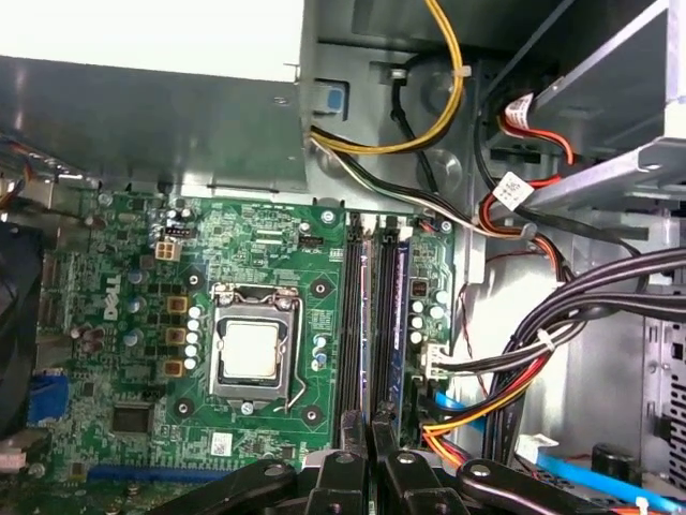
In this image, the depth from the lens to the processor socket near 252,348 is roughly 25 cm.
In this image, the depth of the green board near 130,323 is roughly 25 cm.
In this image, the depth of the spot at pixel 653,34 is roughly 15 cm.
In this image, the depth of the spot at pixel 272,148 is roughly 18 cm.
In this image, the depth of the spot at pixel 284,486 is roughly 10 cm.
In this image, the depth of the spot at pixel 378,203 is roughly 27 cm.
